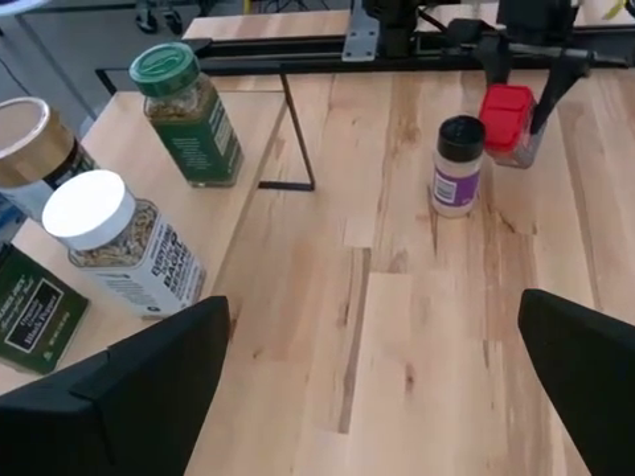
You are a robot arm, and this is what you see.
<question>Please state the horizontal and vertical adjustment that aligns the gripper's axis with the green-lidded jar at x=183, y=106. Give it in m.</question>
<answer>Left: 0.116m, then up: 0.043m</answer>
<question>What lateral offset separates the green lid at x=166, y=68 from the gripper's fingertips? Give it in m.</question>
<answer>Left: 0.123m</answer>
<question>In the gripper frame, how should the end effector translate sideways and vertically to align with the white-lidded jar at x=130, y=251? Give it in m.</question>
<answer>Left: 0.122m, then down: 0.029m</answer>
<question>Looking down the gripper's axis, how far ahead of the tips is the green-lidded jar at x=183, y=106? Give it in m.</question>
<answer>Around 0.211m</answer>
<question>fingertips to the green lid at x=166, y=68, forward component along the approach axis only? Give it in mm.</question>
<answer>Around 207mm</answer>
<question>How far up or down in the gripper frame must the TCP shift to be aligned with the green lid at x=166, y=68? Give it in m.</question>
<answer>Up: 0.068m</answer>
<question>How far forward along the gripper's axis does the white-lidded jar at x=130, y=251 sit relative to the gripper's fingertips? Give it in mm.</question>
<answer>Around 120mm</answer>
